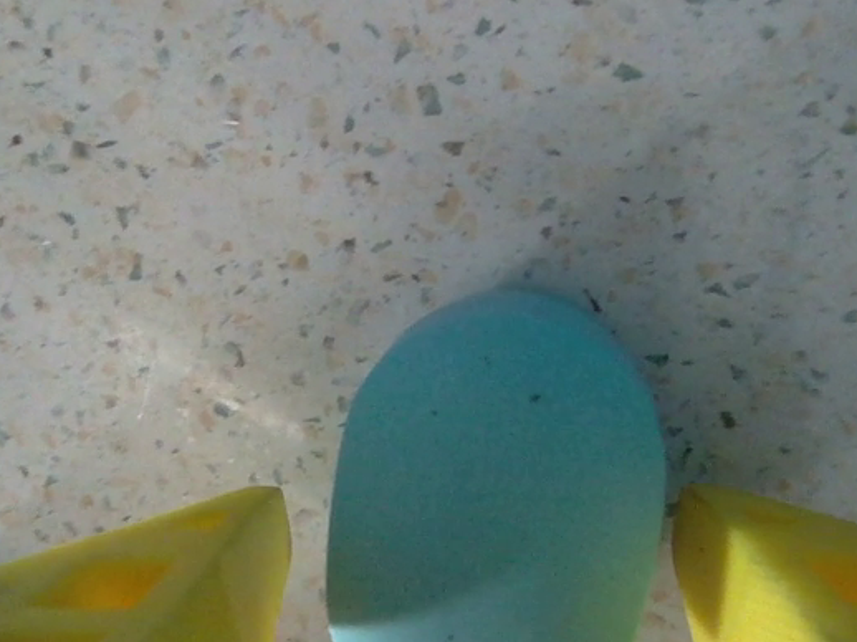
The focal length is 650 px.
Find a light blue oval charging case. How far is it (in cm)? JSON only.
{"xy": [495, 523], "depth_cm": 7.9}
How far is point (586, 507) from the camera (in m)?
0.081
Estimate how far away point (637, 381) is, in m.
0.085
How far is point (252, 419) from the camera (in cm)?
10.8
